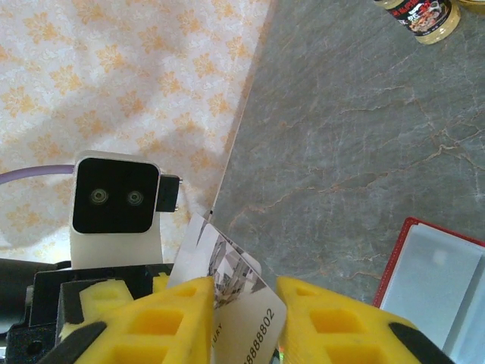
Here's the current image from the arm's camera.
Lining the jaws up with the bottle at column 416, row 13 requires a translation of 15 cm to the right and 9 cm up.
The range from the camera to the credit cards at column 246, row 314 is 8 cm.
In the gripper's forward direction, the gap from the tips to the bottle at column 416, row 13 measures 24 cm.
